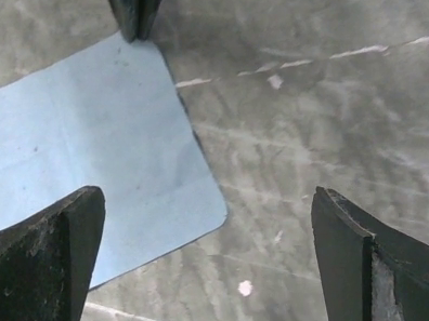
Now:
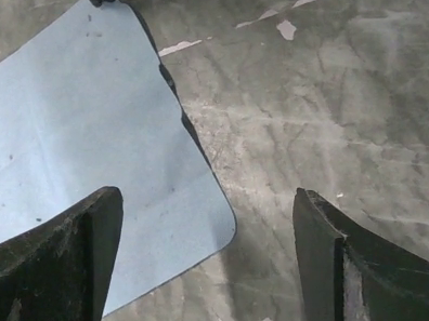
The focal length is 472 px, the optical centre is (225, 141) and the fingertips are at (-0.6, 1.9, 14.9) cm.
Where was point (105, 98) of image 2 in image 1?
[128, 112]
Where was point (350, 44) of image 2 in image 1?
[318, 97]
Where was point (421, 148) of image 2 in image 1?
[361, 169]
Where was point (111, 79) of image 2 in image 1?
[134, 98]
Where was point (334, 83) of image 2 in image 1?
[305, 121]
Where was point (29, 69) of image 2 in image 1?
[61, 82]
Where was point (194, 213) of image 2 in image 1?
[196, 202]
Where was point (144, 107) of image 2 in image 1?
[161, 122]
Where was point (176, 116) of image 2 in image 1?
[187, 131]
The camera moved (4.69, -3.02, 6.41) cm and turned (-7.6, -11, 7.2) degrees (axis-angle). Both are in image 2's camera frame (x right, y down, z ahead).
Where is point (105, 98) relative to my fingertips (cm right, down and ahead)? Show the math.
In image 1: (128, 112)
Lens distortion: small
With the camera's turn undone = (128, 112) rotated by (7.6, 11, -7.2) degrees = (212, 56)
Disparity in x = 212 - 105 = 107 px
Pixels from centre = 212 - 225 = -13 px
Depth = (focal length · move right - pixels from centre · move ahead) / disparity = (472 · 4.69 - (-13) · 6.41) / 107 = (2213.68 - (-83.33)) / 107 = 2297.01 / 107 = 21.5 cm
Right of the camera = (x - centre x) · depth / focal length = (105 - 225) · 21.5 / 472 = -5.5 cm
Down from the camera = (y - centre y) · depth / focal length = (98 - 141) · 21.5 / 472 = -2.0 cm
From the fingertips = (right, down, depth) - fingertips = (-5.5, -2.0, 21.5) - (-0.6, 1.9, 14.9) = (-4.9, -3.9, 6.6) cm
Is that point where the fingertips would close? no
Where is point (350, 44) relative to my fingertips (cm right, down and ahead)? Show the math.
In image 1: (318, 97)
Lens distortion: small
With the camera's turn undone = (318, 97) rotated by (7.6, 11, -7.2) degrees = (409, 10)
Disparity in x = 409 - 350 = 59 px
Pixels from centre = 409 - 225 = 184 px
Depth = (focal length · move right - pixels from centre · move ahead) / disparity = (472 · 4.69 - 184 · 6.41) / 59 = (2213.68 - 1179.44) / 59 = 1034.24 / 59 = 17.5 cm
Right of the camera = (x - centre x) · depth / focal length = (350 - 225) · 17.5 / 472 = 4.6 cm
Down from the camera = (y - centre y) · depth / focal length = (44 - 141) · 17.5 / 472 = -3.6 cm
From the fingertips = (right, down, depth) - fingertips = (4.6, -3.6, 17.5) - (-0.6, 1.9, 14.9) = (5.2, -5.5, 2.6) cm
Is that point where the fingertips would close? no
